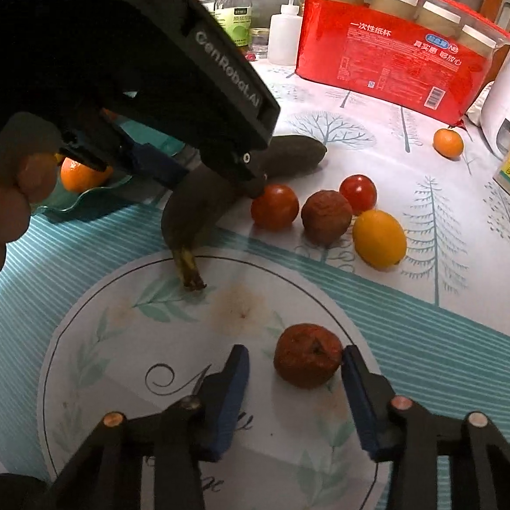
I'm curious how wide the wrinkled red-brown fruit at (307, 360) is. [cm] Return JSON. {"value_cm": 2.9}
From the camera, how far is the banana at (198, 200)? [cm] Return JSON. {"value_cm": 14.3}
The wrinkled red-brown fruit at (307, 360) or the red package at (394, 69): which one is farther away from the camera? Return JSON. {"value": "red package"}
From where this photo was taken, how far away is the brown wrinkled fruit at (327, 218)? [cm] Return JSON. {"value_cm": 14.8}
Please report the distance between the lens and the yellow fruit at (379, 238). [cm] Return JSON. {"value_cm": 14.7}
